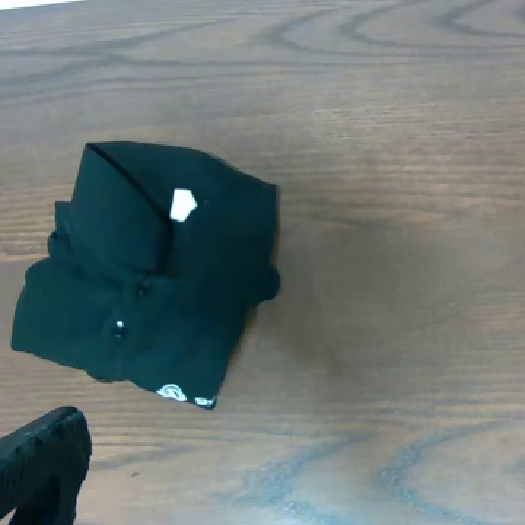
Straight-line range from the fingertips to the cloth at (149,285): 303 millimetres.
